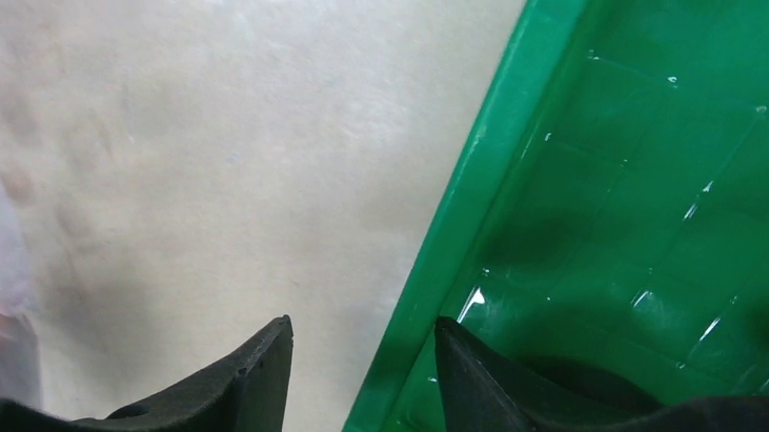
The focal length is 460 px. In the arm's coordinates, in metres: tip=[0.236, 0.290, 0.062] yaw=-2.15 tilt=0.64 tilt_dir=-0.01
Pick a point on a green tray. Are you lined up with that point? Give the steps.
Green tray: at (612, 258)
Going straight down, the gripper lands at: (407, 289)
Offset right in the image: about 0.075 m
Offset up in the image: about 0.023 m
Image right, in the arm's axes = (cos(yaw), sin(yaw)) = (cos(-2.15), sin(-2.15)) = (-0.547, -0.837)
Image up, in the arm's axes = (-sin(yaw), cos(yaw)) = (0.837, -0.547)
Move = offset right * image right + offset up * image up = 0.075 * (-0.547, -0.837) + 0.023 * (0.837, -0.547) = (-0.022, -0.075) m
Goal = tip + move = (0.236, 0.290) + (-0.022, -0.075) = (0.214, 0.215) m
Length of the move = sqrt((-0.022)^2 + (-0.075)^2) = 0.078 m
Lined up (within 0.02 m)? 0.078 >= 0.02, so no
